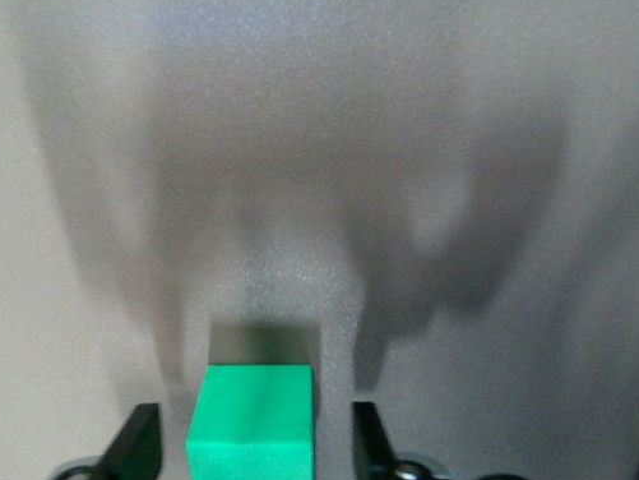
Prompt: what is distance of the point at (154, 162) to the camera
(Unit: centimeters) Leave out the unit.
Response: 13.9

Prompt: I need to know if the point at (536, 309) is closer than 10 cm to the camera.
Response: No

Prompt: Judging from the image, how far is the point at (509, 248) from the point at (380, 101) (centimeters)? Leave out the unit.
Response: 5.8

